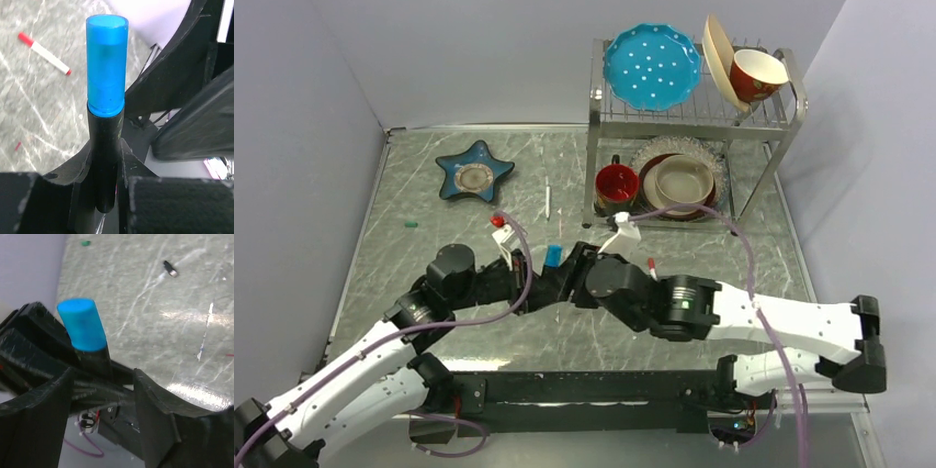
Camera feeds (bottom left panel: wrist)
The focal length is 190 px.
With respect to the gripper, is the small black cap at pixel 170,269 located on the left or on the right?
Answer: Right
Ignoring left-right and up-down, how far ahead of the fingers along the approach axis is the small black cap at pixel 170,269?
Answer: Around 28.5 cm
